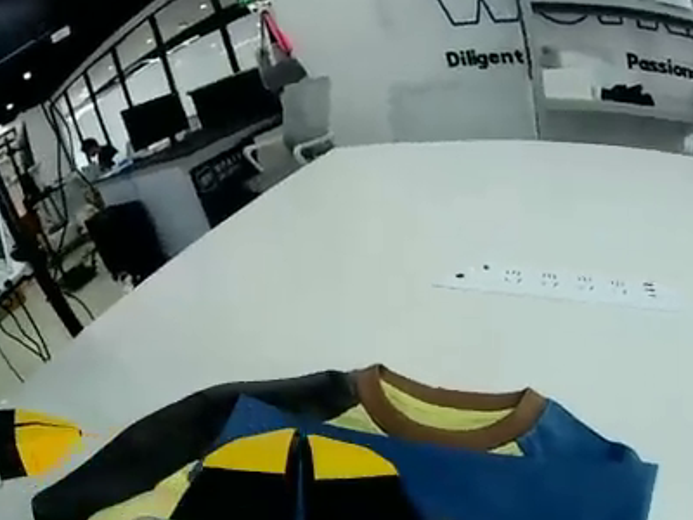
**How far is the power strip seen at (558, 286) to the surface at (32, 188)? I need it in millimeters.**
About 3287 millimeters

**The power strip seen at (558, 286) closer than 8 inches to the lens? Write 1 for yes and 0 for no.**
0

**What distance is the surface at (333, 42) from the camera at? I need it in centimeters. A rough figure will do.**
About 222 centimeters

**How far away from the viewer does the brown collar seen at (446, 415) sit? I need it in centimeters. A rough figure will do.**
About 24 centimeters

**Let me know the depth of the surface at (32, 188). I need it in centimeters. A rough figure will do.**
About 209 centimeters

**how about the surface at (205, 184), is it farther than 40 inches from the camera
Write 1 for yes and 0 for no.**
1

